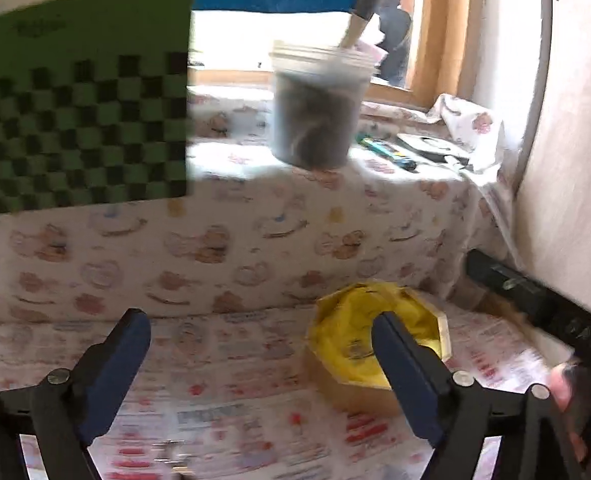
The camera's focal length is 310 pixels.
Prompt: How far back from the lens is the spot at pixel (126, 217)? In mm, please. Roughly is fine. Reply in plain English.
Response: It's roughly 203 millimeters from the lens.

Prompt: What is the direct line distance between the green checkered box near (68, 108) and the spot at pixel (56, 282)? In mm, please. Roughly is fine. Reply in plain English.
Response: Roughly 161 millimeters.

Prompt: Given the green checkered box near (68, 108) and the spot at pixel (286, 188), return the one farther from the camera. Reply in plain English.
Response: It would be the spot at pixel (286, 188).

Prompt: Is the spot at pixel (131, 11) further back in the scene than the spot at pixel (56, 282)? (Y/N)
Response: N

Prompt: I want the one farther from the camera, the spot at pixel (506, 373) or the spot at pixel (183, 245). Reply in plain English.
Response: The spot at pixel (506, 373) sits farther back.

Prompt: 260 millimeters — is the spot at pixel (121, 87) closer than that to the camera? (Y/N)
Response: Y

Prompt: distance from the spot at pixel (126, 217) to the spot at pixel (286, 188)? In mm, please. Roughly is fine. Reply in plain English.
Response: approx 124 millimeters

